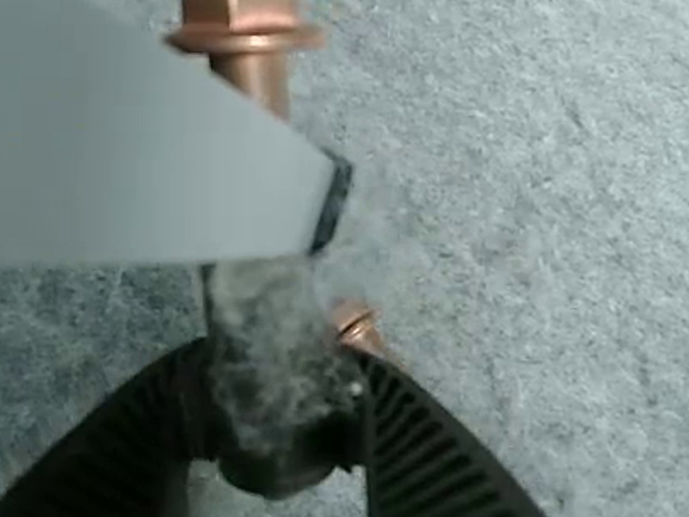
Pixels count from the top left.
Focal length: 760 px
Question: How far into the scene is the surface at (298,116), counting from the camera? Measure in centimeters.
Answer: Measured from the camera, the surface at (298,116) is 25.0 centimeters away.

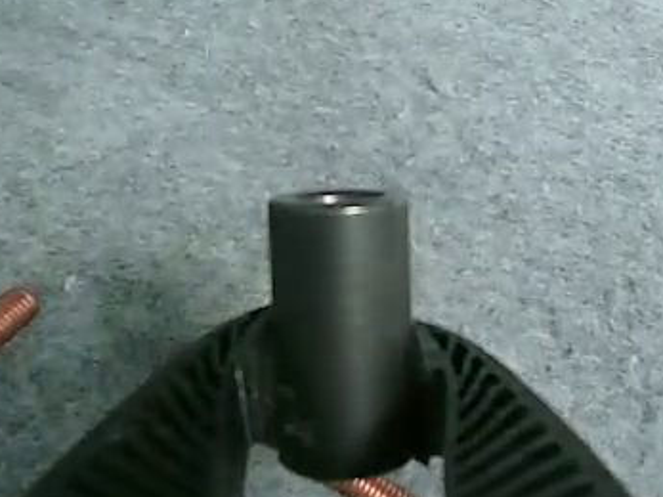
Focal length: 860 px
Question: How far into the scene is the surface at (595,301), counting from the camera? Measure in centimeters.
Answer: Measured from the camera, the surface at (595,301) is 26.4 centimeters away.

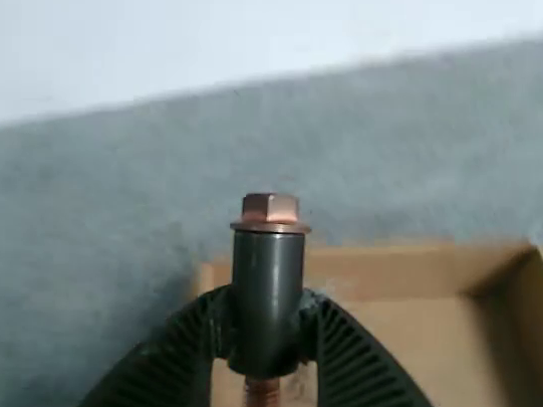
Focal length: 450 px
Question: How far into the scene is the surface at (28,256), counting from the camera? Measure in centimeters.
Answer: Measured from the camera, the surface at (28,256) is 27.1 centimeters away.

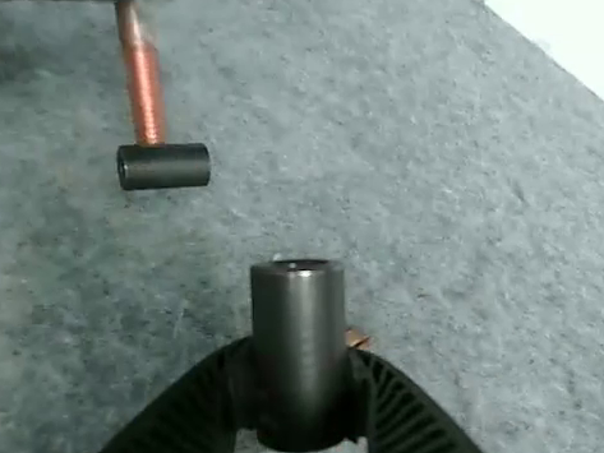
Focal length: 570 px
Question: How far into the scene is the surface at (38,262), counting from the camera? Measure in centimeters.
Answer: Measured from the camera, the surface at (38,262) is 19.8 centimeters away.

